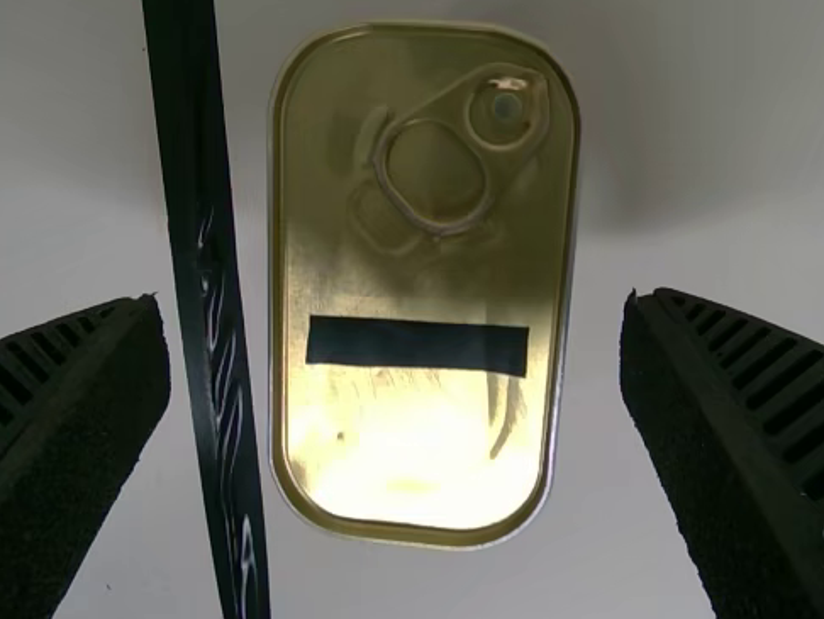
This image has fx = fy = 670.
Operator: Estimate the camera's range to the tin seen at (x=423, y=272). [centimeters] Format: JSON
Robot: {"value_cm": 12.8}
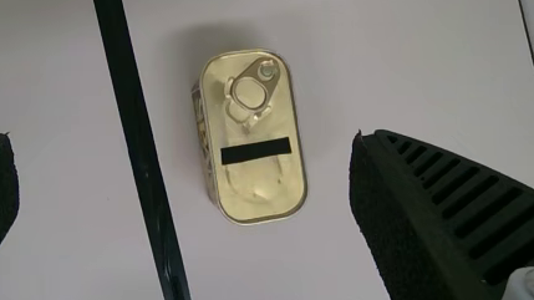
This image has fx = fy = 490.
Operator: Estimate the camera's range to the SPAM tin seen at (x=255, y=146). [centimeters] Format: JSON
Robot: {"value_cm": 28.9}
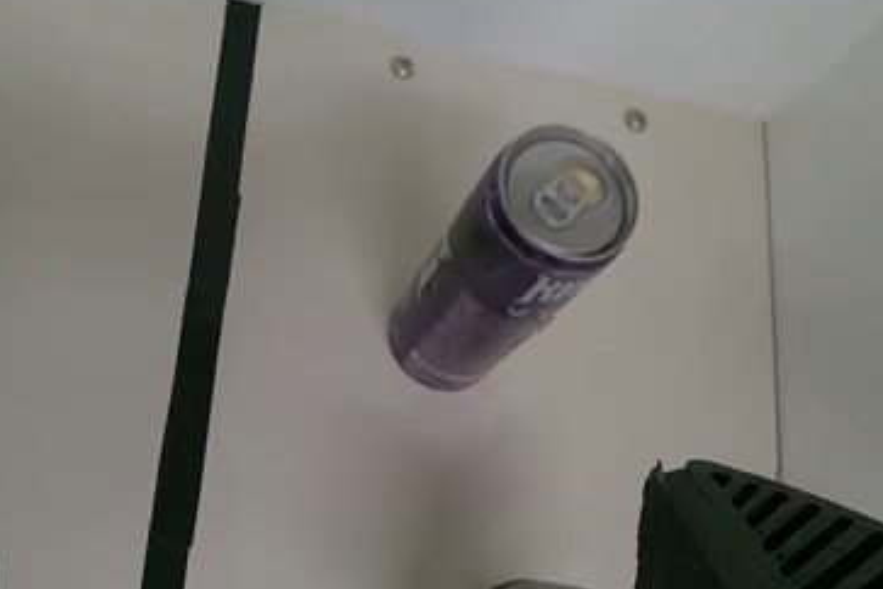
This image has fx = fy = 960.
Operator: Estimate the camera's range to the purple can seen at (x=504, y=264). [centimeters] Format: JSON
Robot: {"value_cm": 34.9}
